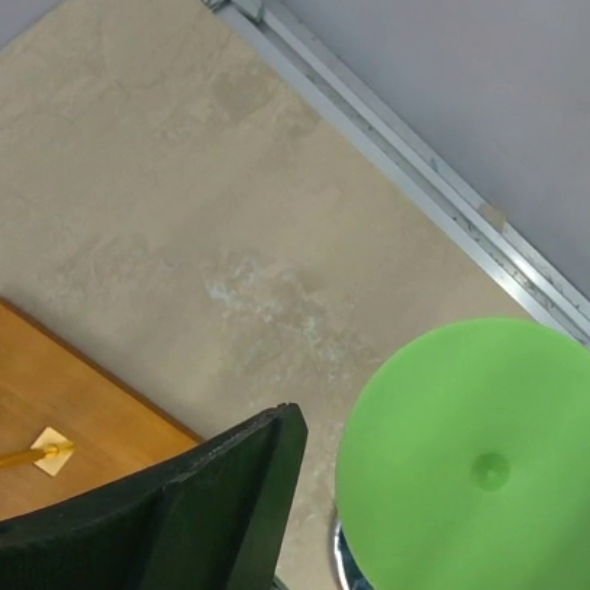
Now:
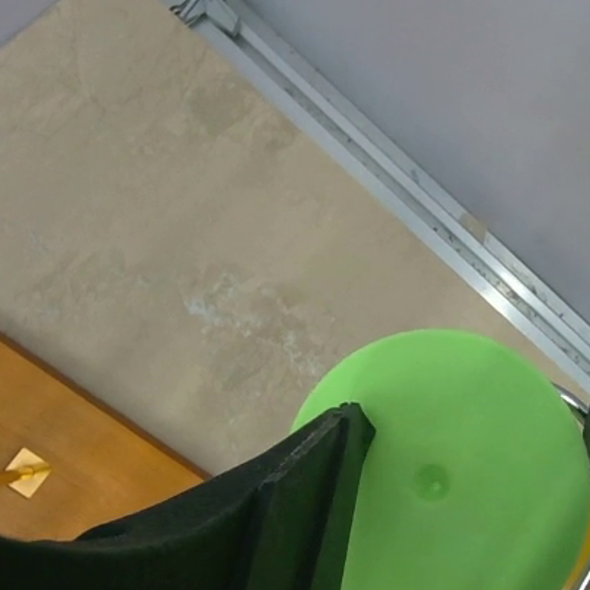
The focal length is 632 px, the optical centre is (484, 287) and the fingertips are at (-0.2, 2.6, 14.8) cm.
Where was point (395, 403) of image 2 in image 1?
[449, 392]
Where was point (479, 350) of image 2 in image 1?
[535, 341]
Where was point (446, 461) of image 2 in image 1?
[503, 449]
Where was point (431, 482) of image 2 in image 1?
[486, 470]
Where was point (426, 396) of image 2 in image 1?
[481, 385]
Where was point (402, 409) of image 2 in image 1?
[456, 398]
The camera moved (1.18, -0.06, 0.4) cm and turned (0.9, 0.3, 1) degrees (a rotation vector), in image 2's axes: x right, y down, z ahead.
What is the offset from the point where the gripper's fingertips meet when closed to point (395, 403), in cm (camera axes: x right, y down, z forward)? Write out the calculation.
In image 1: (449, 392)
Lens distortion: small
Without the rotation = (449, 392) rotated by (-0.9, -0.3, -1) degrees = (448, 403)
Parallax in x = 448 - 395 = 53 px
Pixels from centre = 448 - 484 = -36 px
Depth = (focal length * move right - pixels from centre * move ahead) / parallax = (632 * 1.18 - (-36) * 0.4) / 53 = (745.76 - (-14.4)) / 53 = 760.16 / 53 = 14.3 cm
Right of the camera = (x - centre x) * depth / focal length = (395 - 484) * 14.3 / 632 = -2.0 cm
Down from the camera = (y - centre y) * depth / focal length = (403 - 287) * 14.3 / 632 = 2.6 cm
From the fingertips = (right, down, depth) - fingertips = (-2.0, 2.6, 14.3) - (-0.2, 2.6, 14.8) = (-1.8, 0.0, -0.5) cm
Between the fingers? yes
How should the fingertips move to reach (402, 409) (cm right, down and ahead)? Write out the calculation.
In image 1: (456, 398)
Lens distortion: small
Without the rotation = (456, 398) rotated by (-0.9, -0.3, -1) degrees = (455, 409)
Parallax in x = 455 - 402 = 53 px
Pixels from centre = 455 - 484 = -29 px
Depth = (focal length * move right - pixels from centre * move ahead) / parallax = (632 * 1.18 - (-29) * 0.4) / 53 = (745.76 - (-11.6)) / 53 = 757.36 / 53 = 14.3 cm
Right of the camera = (x - centre x) * depth / focal length = (402 - 484) * 14.3 / 632 = -1.9 cm
Down from the camera = (y - centre y) * depth / focal length = (409 - 287) * 14.3 / 632 = 2.8 cm
From the fingertips = (right, down, depth) - fingertips = (-1.9, 2.8, 14.3) - (-0.2, 2.6, 14.8) = (-1.7, 0.2, -0.5) cm
Between the fingers? yes
